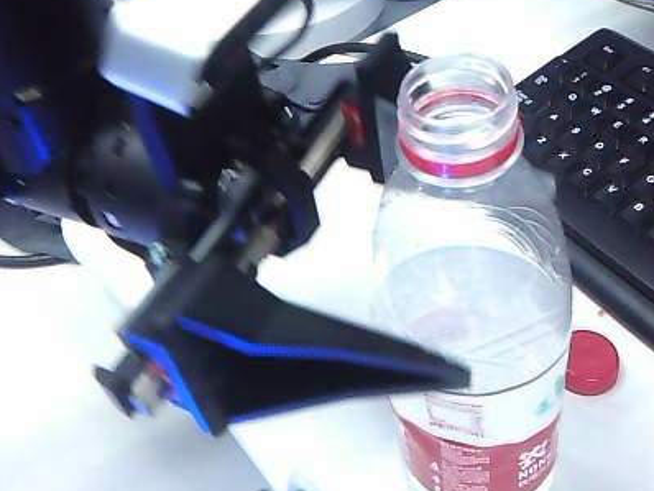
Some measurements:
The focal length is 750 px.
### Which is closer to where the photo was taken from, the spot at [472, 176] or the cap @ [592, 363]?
The spot at [472, 176]

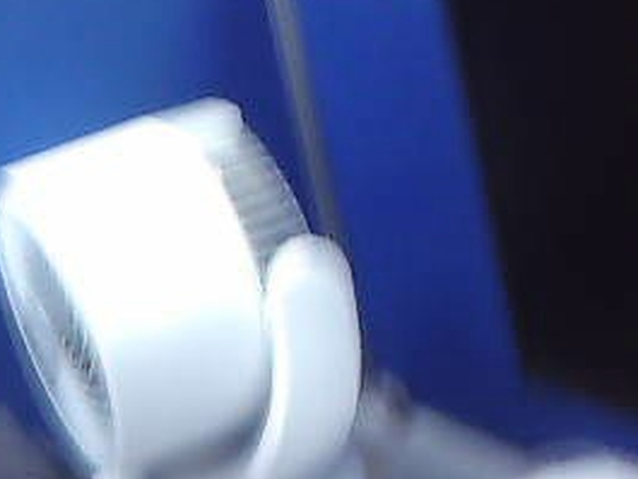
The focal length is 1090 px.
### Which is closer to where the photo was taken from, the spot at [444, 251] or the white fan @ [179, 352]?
The white fan @ [179, 352]

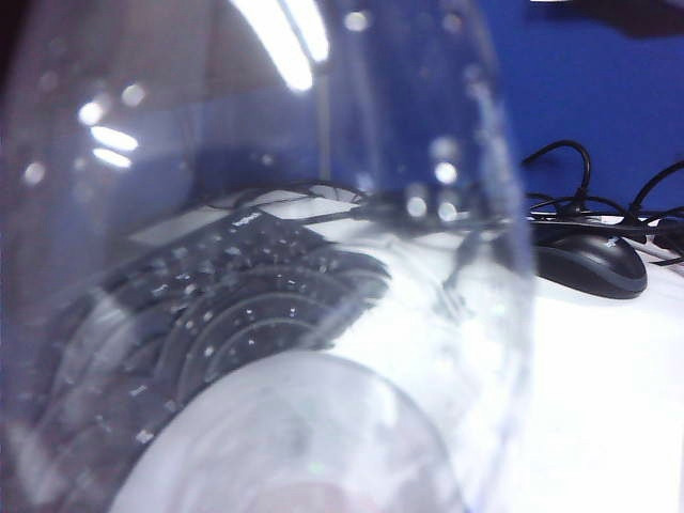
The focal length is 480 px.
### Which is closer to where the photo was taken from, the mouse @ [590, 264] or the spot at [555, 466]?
The spot at [555, 466]

